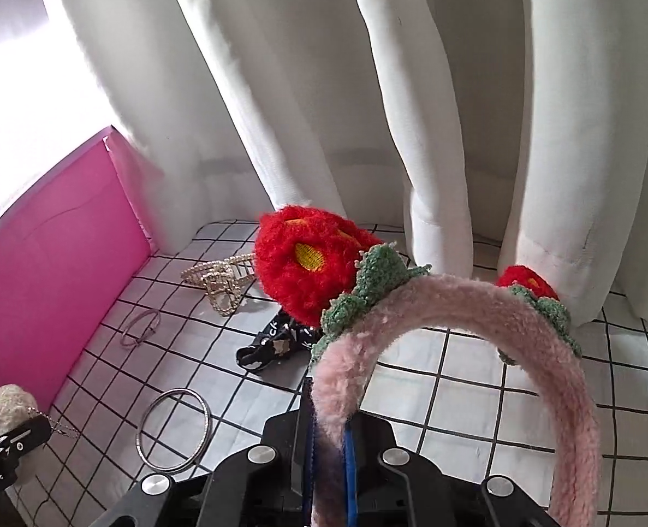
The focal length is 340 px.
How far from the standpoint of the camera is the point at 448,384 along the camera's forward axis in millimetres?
194

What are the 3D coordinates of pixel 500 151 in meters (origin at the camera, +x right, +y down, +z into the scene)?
(0.138, -0.094, 0.235)

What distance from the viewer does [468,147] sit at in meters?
0.25

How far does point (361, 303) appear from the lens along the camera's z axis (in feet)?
0.33

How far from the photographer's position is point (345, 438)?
0.08m

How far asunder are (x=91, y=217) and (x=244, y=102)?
8.51 inches

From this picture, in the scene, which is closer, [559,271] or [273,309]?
[559,271]

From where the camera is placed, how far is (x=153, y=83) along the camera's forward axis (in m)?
0.28

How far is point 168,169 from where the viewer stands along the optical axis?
1.063ft

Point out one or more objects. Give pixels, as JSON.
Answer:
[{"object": "pink headband", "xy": [461, 323]}]

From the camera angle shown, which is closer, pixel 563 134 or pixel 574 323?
pixel 563 134

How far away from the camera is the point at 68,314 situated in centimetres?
27.2

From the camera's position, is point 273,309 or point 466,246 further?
point 273,309

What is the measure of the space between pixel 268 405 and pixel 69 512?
19.9 centimetres

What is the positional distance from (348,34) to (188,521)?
0.938ft

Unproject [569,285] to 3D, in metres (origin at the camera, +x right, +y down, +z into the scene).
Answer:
(0.174, 0.009, 0.196)

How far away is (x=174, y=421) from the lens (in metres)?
0.21

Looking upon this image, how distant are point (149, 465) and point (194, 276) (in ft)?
0.59
